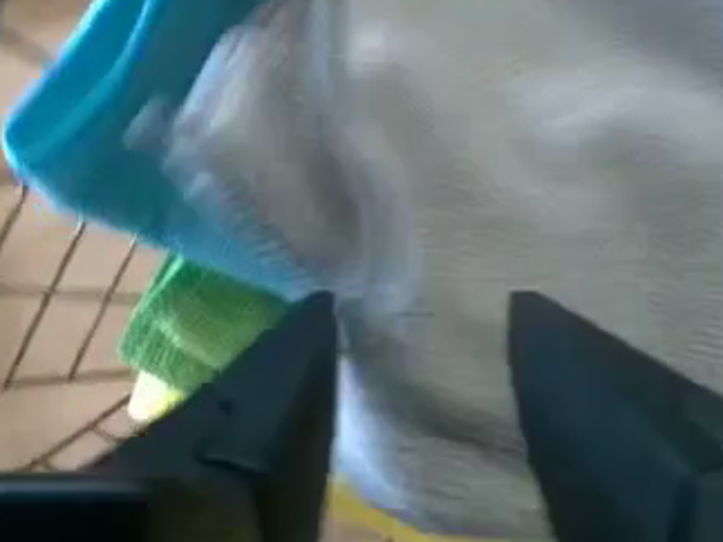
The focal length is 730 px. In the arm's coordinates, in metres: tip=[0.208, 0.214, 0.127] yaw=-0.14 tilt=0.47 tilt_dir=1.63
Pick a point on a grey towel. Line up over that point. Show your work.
Grey towel: at (609, 148)
Going straight down, the gripper lands at: (441, 304)
Offset right in the picture ≈ 0.039 m
Offset up in the picture ≈ 0.037 m
Picture right, in the arm's axes = (cos(yaw), sin(yaw)) = (cos(-0.14), sin(-0.14)) = (0.990, -0.140)
Picture up, in the arm's axes = (-sin(yaw), cos(yaw)) = (0.140, 0.990)
Move = offset right * picture right + offset up * picture up = 0.039 * (0.990, -0.140) + 0.037 * (0.140, 0.990) = (0.044, 0.031) m
Target = tip + move = (0.208, 0.214) + (0.044, 0.031) = (0.252, 0.245) m
Distance to move = sqrt(0.044^2 + 0.031^2) = 0.054 m
Lined up before the move (within 0.02 m)? 0.054 >= 0.02, so no
